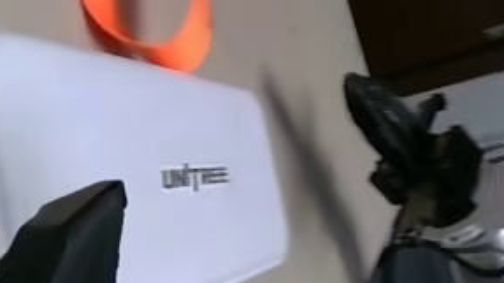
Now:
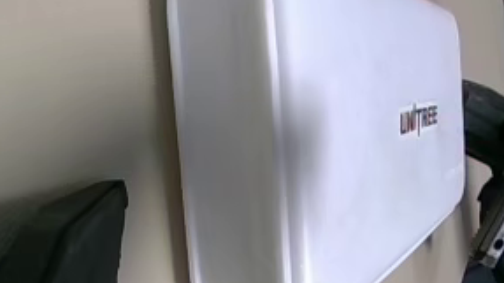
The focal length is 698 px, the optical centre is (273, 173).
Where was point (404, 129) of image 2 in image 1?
[170, 184]
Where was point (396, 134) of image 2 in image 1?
[156, 188]
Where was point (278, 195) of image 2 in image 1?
out of view
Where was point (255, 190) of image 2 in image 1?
out of view
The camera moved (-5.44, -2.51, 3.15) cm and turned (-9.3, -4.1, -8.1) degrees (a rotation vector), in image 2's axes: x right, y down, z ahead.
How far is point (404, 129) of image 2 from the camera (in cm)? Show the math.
In image 1: (170, 184)
Lens distortion: small
Corrected for the turn = (170, 184) rotated by (9.3, 4.1, 8.1) degrees = (227, 59)
Parallax in x = 227 - 404 = -177 px
Pixels from centre = 227 - 273 = -46 px
Depth = (focal length · move right - pixels from centre · move ahead) / parallax = (698 · (-5.44) - (-46) · 3.15) / (-177) = (-3797.12 - (-144.9)) / (-177) = -3652.22 / (-177) = 20.6 cm
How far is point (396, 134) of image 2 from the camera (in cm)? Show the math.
In image 1: (156, 188)
Lens distortion: small
Corrected for the turn = (156, 188) rotated by (9.3, 4.1, 8.1) degrees = (213, 62)
Parallax in x = 213 - 396 = -183 px
Pixels from centre = 213 - 273 = -60 px
Depth = (focal length · move right - pixels from centre · move ahead) / parallax = (698 · (-5.44) - (-60) · 3.15) / (-183) = (-3797.12 - (-189)) / (-183) = -3608.12 / (-183) = 19.7 cm
